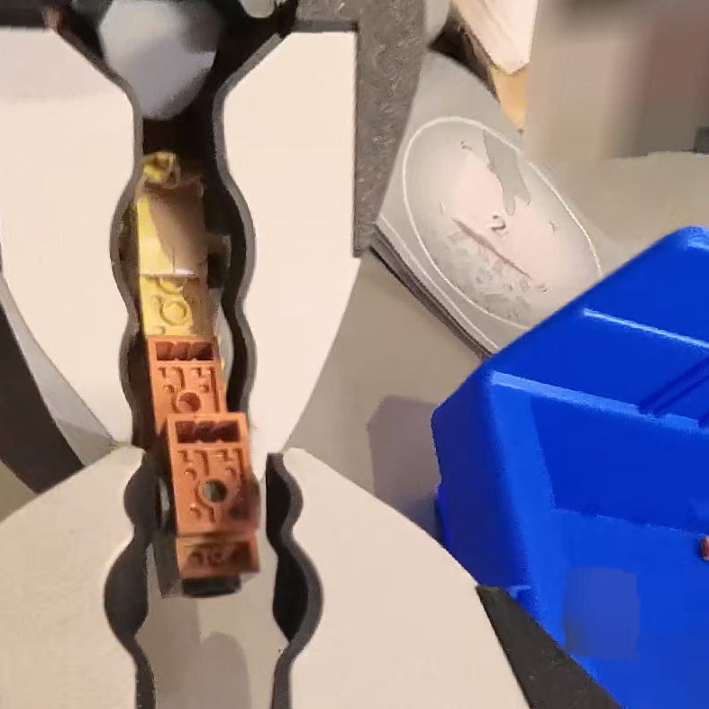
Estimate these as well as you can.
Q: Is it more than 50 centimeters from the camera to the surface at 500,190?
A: no
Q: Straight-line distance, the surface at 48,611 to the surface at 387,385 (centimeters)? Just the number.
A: 19.2
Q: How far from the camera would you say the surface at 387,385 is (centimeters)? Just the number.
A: 26.4
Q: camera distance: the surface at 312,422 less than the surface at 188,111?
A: no
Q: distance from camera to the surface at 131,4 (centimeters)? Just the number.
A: 15.4
